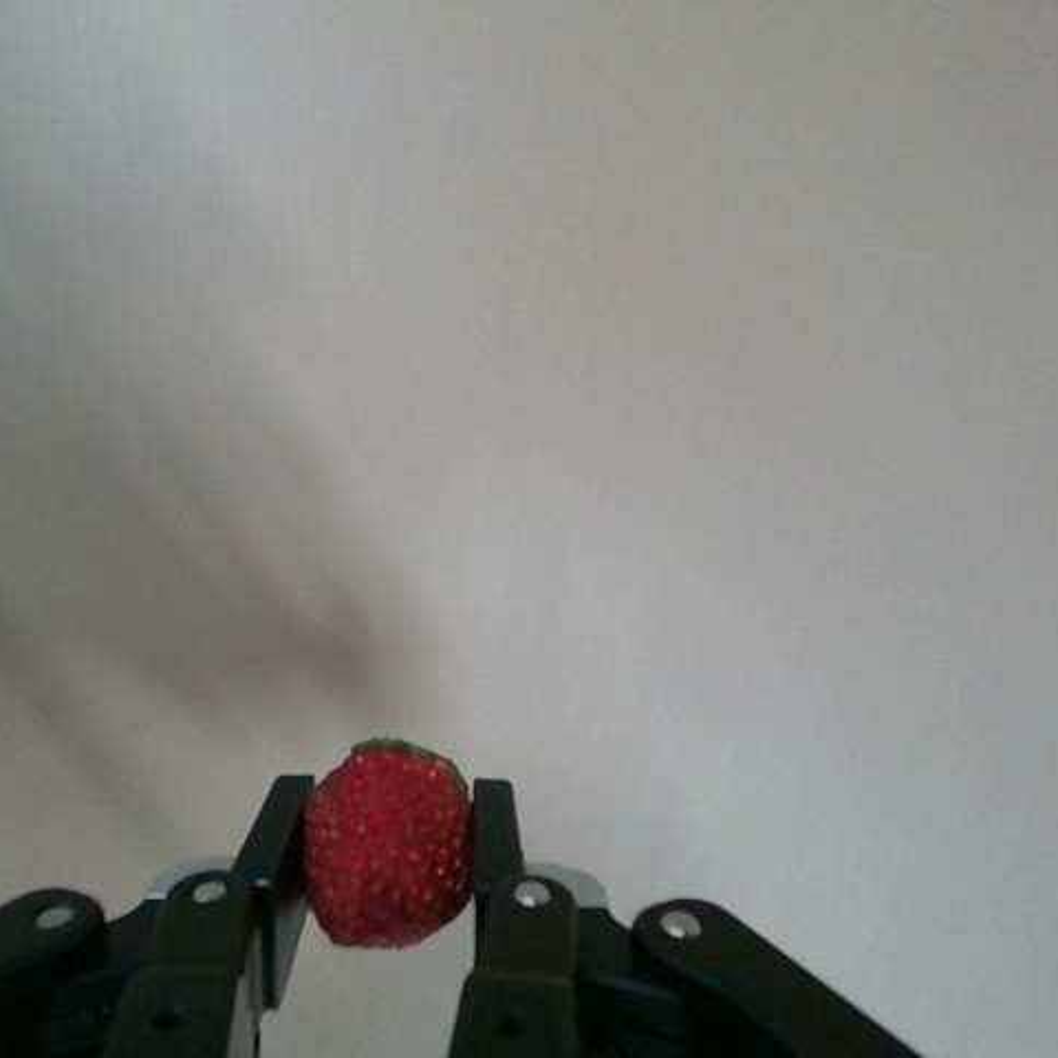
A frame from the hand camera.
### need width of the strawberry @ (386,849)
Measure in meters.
0.027

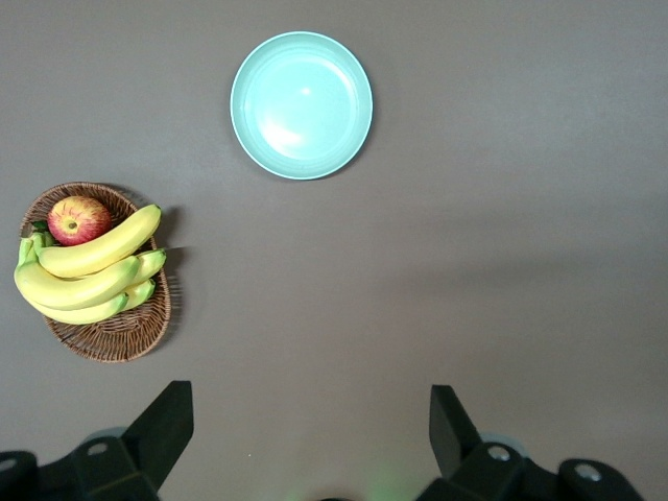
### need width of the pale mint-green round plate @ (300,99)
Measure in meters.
0.198

